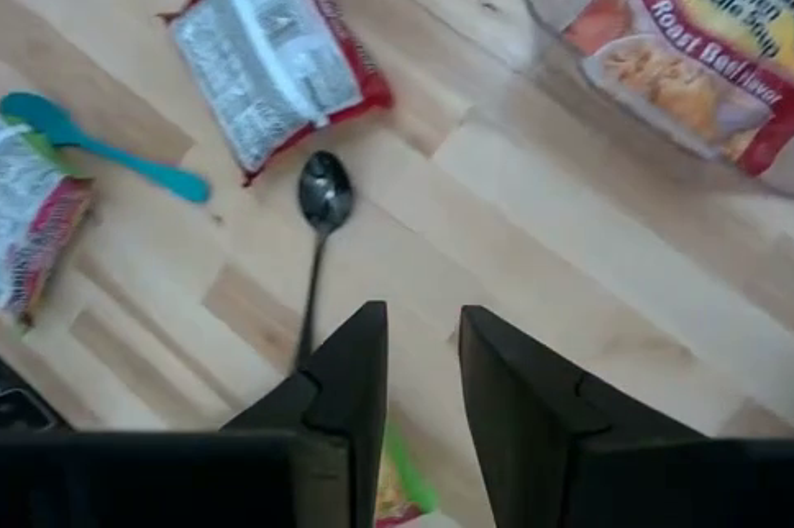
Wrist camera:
What's the approach-axis offset to the red ramen packet located at (712, 51) from the fingertips (centimetres)?

19.0 cm

Horizontal alignment with the black spoon requires moving which way, left or right?

left

Please say if the red ramen packet located at (712, 51) is on the left or right of the tool.

right

